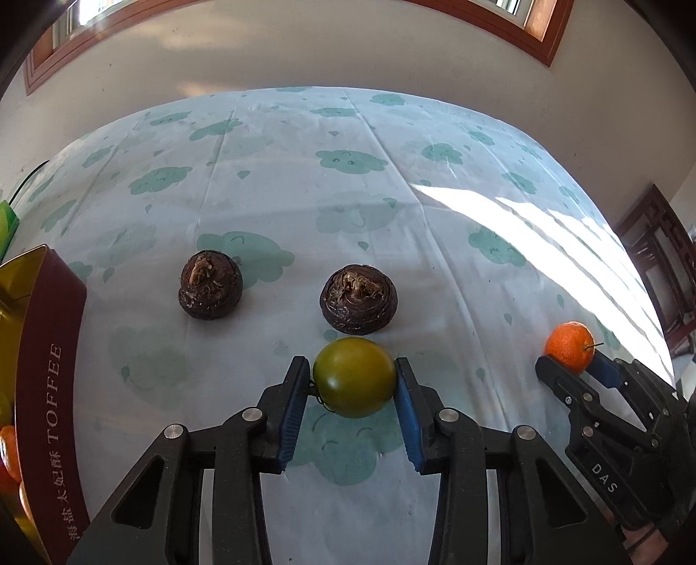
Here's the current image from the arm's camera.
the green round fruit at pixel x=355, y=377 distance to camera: 0.10 m
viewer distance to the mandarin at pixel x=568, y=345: 0.13 m
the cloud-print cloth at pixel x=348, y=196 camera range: 0.20 m
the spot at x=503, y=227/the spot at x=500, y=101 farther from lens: The spot at x=500, y=101
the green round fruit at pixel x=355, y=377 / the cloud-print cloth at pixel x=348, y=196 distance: 0.15 m
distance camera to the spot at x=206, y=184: 0.19 m
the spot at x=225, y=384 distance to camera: 0.12 m
